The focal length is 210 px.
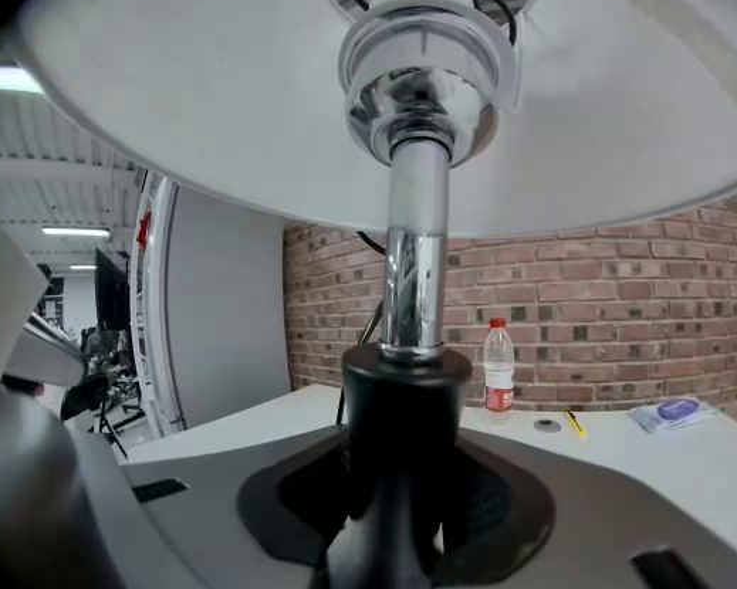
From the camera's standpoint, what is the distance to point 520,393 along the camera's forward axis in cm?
48.1

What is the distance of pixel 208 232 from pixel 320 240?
0.449 meters

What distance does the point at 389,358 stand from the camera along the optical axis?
0.204 ft

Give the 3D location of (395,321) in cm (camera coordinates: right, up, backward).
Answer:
(0.8, -0.8, -6.2)

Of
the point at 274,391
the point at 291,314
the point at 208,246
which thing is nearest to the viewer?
the point at 208,246

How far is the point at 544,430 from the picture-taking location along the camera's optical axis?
0.278 meters

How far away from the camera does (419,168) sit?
2.47 inches

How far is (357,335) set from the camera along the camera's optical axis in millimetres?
816

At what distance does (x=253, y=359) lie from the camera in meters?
0.829

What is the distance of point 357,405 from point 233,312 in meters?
0.894

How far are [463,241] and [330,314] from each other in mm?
587

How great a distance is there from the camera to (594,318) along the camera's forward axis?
383mm

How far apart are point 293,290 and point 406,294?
1058 mm

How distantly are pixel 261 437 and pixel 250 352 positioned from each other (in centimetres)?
50.3

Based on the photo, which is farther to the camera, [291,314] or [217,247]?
[291,314]

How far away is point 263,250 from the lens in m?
0.923

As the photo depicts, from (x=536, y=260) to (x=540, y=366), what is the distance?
0.300m

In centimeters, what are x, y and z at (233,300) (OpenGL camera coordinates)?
(-52.7, -1.3, -78.9)

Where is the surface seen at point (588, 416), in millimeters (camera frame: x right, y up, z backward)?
(458, -250, -267)

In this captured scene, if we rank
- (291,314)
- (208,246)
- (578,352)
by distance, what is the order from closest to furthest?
(578,352), (208,246), (291,314)

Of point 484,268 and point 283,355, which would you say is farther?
point 283,355

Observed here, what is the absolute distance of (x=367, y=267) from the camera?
0.801 m
